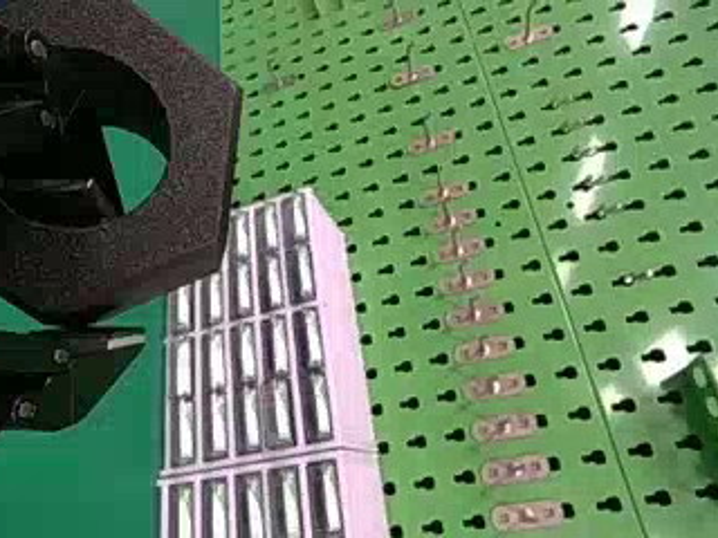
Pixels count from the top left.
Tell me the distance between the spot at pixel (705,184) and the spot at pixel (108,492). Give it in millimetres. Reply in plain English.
Between the spot at pixel (705,184) and the spot at pixel (108,492), the distance is 796 mm.

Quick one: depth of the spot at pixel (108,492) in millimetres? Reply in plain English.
Along the camera's viewing axis, the spot at pixel (108,492) is 469 mm out.

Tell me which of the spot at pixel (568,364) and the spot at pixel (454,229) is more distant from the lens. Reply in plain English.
Between the spot at pixel (568,364) and the spot at pixel (454,229), the greater distance from the camera belongs to the spot at pixel (454,229).

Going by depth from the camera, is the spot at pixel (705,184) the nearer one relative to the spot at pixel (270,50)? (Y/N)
Y

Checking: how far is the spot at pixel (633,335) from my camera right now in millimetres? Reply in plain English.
The spot at pixel (633,335) appears at a camera distance of 600 mm.

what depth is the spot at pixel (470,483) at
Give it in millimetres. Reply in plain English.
From where the picture was taken, the spot at pixel (470,483) is about 601 mm away.

